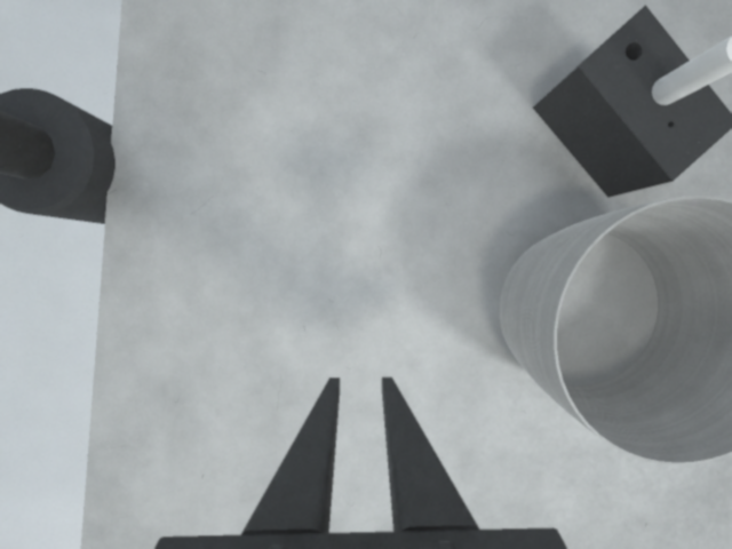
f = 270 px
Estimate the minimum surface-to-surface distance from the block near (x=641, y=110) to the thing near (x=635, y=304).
2 centimeters
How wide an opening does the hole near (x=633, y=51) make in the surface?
1 centimeter
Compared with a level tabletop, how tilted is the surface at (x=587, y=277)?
0°
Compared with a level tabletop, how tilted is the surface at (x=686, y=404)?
84°
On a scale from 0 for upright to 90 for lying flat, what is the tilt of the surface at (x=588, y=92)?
0°
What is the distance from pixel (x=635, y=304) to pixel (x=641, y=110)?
15 centimeters
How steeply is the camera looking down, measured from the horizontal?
87°
